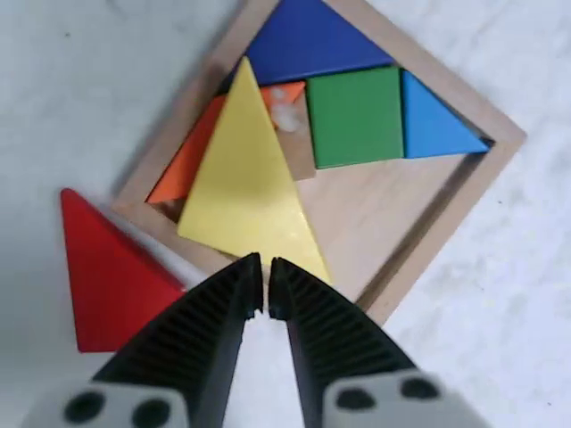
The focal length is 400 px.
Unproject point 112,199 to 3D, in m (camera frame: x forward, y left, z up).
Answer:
(0.165, 0.074, 0.006)

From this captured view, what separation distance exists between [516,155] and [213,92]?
0.411 ft

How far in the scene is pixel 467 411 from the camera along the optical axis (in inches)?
2.85

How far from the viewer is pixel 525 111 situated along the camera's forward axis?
16.4cm

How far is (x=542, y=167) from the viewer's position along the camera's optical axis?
170mm

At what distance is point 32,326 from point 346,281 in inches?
5.40

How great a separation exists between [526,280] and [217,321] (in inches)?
5.74

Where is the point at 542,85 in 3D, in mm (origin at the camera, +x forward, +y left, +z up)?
(163, -100, 52)

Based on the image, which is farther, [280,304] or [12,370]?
[12,370]

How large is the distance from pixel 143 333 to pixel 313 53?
110 millimetres

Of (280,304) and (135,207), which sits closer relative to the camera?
(280,304)

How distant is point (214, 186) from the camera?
150 millimetres

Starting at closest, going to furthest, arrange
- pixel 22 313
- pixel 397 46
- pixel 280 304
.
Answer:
pixel 280 304
pixel 397 46
pixel 22 313

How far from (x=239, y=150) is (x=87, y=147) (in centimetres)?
6.3

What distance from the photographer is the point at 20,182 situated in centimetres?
16.2

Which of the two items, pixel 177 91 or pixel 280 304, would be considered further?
pixel 177 91

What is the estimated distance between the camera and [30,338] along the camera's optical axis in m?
0.175

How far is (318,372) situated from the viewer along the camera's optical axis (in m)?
0.086

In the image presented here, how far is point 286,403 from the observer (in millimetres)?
186

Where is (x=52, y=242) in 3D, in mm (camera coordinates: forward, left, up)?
(168, 101, -12)

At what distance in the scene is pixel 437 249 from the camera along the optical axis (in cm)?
16.9

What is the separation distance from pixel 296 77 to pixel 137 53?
0.202 ft

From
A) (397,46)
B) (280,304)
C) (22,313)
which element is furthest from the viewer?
(22,313)
